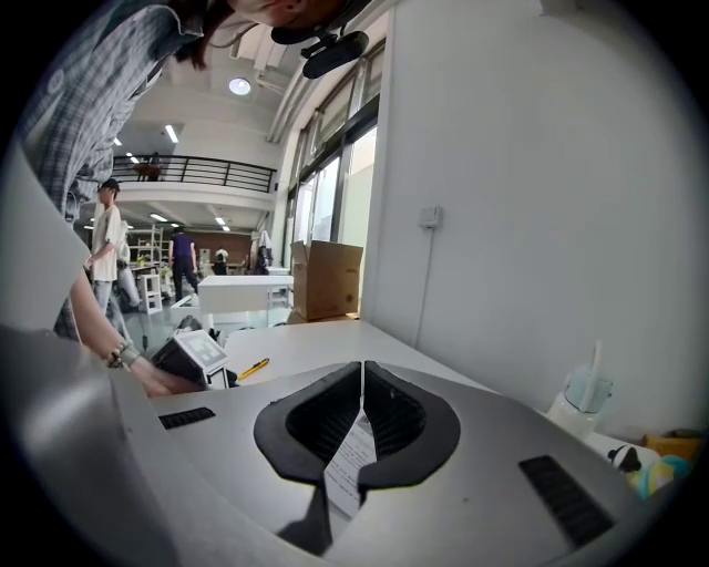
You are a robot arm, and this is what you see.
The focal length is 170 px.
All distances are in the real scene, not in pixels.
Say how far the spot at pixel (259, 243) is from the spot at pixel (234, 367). 359.5 cm
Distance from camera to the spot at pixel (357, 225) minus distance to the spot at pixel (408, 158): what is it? 88.3 cm
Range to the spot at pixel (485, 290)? 45.0 cm
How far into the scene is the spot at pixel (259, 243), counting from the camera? 324.9 cm
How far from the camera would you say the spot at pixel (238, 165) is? 351.9 cm
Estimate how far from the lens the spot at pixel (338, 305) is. 96.7 cm
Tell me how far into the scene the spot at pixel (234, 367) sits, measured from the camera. 34.8 cm
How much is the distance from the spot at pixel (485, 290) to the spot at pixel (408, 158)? 66.6 cm
